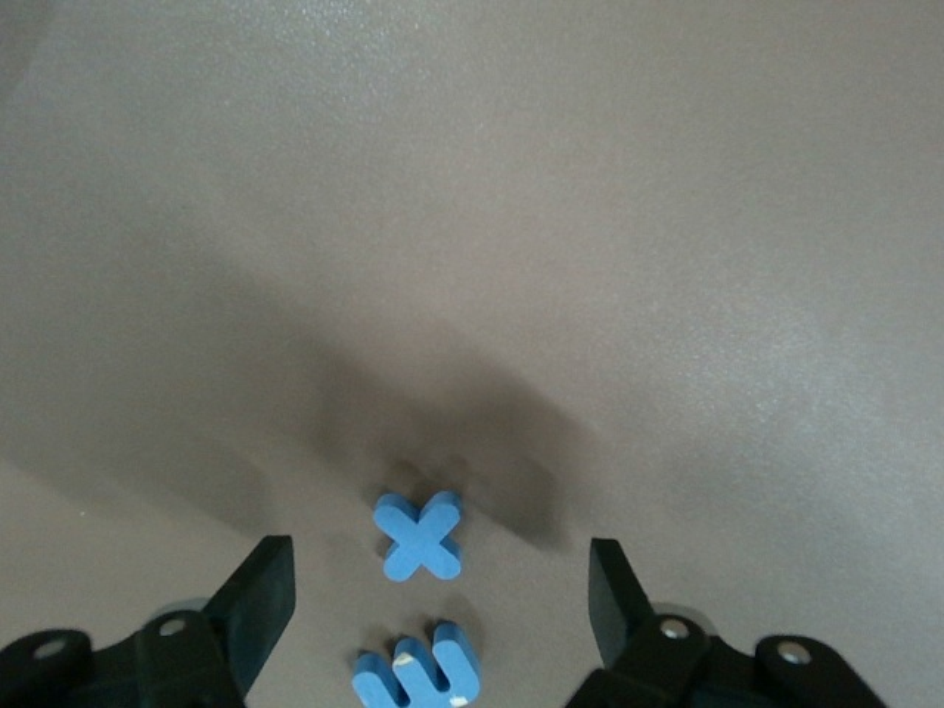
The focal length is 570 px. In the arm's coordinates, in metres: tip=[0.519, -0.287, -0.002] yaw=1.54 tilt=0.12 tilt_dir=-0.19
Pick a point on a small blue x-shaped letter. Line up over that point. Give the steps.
Small blue x-shaped letter: pixel (418, 531)
Where the gripper would land: (440, 576)
Gap right in the picture ≈ -0.005 m
Gap up in the picture ≈ 0.016 m
Picture right, in the arm's axes = (cos(yaw), sin(yaw)) = (cos(1.54), sin(1.54)) = (0.031, 1.000)
Picture up, in the arm's axes = (-sin(yaw), cos(yaw)) = (-1.000, 0.031)
Move = gap right · picture right + gap up · picture up = -0.005 · (0.031, 1.000) + 0.016 · (-1.000, 0.031) = (-0.016, -0.005) m
Goal = tip + move = (0.519, -0.287) + (-0.016, -0.005) = (0.503, -0.292) m
Distance to move = √((-0.016)² + (-0.005)²) = 0.017 m
Lined up before moving (within 0.02 m)? 0.017 < 0.02, so yes
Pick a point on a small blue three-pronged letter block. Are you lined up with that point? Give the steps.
Small blue three-pronged letter block: pixel (415, 685)
Where the gripper would land: (440, 576)
Gap right in the picture ≈ -0.009 m
Gap up in the picture ≈ -0.036 m
Picture right, in the arm's axes = (cos(yaw), sin(yaw)) = (cos(1.54), sin(1.54)) = (0.031, 1.000)
Picture up, in the arm's axes = (-sin(yaw), cos(yaw)) = (-1.000, 0.031)
Move = gap right · picture right + gap up · picture up = -0.009 · (0.031, 1.000) + (-0.036) · (-1.000, 0.031) = (0.036, -0.010) m
Goal = tip + move = (0.519, -0.287) + (0.036, -0.010) = (0.555, -0.297) m
Distance to move = √(0.036² + (-0.010)²) = 0.037 m
Lined up (within 0.02 m)? 0.037 ≥ 0.02, so no
